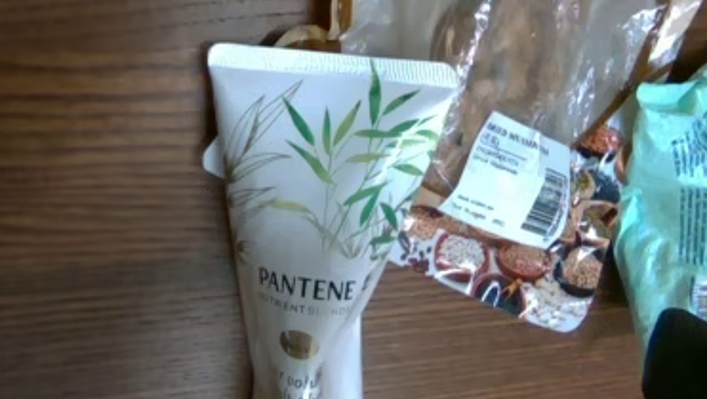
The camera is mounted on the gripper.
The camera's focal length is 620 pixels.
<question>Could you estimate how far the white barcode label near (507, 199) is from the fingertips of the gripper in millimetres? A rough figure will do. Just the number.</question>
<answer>141</answer>
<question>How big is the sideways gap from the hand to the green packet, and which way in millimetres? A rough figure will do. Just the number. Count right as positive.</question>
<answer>151</answer>
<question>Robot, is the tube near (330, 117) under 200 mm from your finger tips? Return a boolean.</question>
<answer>true</answer>
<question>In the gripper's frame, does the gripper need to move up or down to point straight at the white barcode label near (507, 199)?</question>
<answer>down</answer>
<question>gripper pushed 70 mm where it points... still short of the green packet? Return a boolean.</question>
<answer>true</answer>
